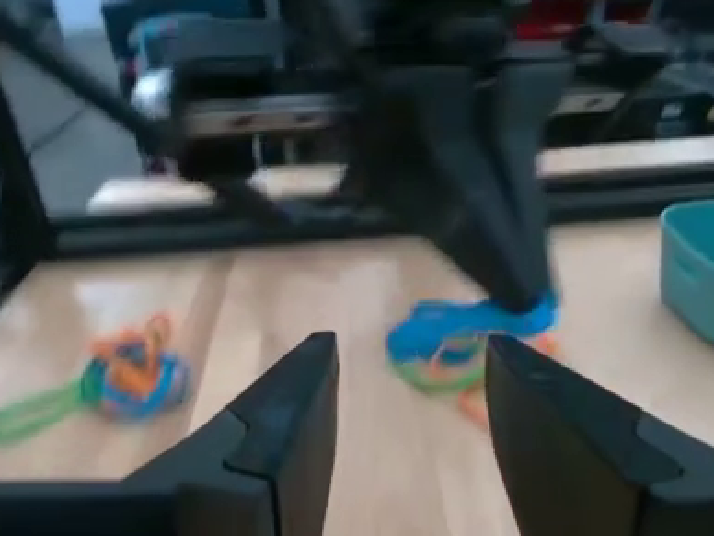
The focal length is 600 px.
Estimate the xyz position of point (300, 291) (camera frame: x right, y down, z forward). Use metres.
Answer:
(-0.044, 0.019, 0.475)

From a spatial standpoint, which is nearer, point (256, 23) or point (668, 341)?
point (256, 23)

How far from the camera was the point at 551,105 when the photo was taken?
0.20 metres

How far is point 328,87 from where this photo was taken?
19.5 cm

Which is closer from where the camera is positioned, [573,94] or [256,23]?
[256,23]

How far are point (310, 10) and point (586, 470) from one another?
0.20m

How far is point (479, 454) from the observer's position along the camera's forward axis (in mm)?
326

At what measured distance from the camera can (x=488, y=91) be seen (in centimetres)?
19.5

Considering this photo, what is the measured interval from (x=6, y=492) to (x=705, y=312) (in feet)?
1.37

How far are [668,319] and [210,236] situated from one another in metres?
0.38

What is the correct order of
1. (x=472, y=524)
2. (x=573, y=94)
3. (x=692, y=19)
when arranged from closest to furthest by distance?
(x=573, y=94)
(x=472, y=524)
(x=692, y=19)

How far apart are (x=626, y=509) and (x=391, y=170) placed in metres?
0.15

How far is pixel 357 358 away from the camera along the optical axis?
40.1cm

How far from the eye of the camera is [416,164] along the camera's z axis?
0.20 meters

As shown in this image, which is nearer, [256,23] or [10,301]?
[256,23]

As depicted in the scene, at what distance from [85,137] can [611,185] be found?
3357mm

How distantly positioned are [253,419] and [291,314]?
0.38 m

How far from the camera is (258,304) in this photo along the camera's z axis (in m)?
0.46

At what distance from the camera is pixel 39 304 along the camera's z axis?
19.09 inches

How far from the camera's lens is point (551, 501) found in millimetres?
79

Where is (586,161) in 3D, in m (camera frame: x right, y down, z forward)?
(0.242, -0.113, 0.629)

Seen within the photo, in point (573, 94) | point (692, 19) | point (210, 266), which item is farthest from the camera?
point (692, 19)

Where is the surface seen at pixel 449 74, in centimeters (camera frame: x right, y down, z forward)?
(2.8, -5.8, 18.0)
